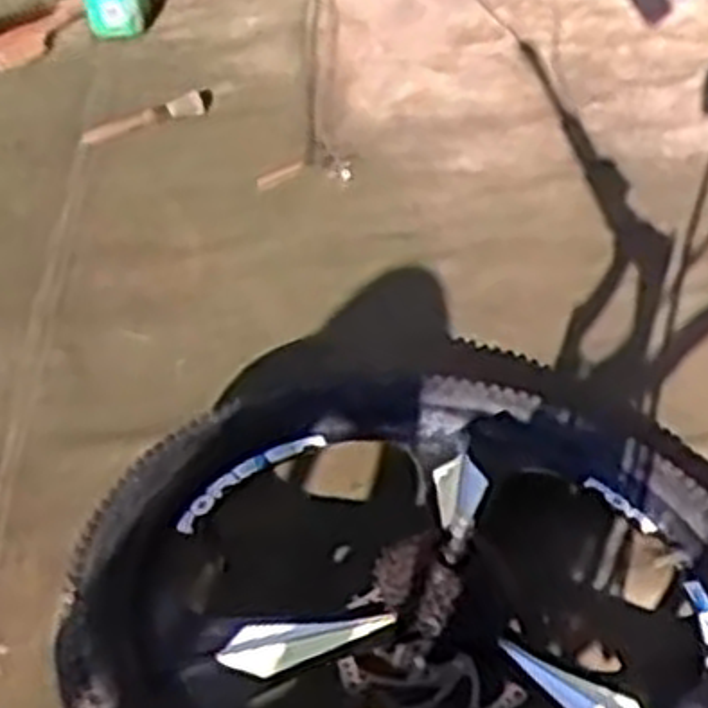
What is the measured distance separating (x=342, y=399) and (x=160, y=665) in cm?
33.9

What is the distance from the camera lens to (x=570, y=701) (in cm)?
87.1

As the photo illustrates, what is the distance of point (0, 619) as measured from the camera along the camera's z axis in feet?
3.38

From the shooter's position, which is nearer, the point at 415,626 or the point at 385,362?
the point at 415,626

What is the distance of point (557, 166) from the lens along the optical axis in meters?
1.48

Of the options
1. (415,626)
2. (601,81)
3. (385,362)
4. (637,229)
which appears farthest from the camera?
(601,81)

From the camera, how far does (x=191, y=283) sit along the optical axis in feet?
4.42

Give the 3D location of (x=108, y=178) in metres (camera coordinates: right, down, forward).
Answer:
(-0.277, -0.199, 1.461)

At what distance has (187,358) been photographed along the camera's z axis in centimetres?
127.2

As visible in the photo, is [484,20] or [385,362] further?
[484,20]

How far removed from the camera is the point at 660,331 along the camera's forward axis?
4.117ft

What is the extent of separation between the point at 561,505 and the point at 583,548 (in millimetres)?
62

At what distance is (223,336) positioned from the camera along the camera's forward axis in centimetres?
129.5

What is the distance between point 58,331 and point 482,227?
46.8cm

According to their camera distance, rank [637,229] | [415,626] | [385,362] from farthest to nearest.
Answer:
1. [637,229]
2. [385,362]
3. [415,626]

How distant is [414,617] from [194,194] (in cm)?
70.5

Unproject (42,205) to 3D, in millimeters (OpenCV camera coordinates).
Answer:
(-344, -164, 1436)

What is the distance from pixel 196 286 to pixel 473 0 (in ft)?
2.27

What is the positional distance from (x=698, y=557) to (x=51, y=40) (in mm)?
1118

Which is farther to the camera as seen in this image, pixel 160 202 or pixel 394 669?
pixel 160 202

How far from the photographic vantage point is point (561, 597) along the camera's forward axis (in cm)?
99.0

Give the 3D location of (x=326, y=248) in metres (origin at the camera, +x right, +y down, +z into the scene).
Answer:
(-0.030, -0.115, 1.383)

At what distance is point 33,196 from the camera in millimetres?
1450
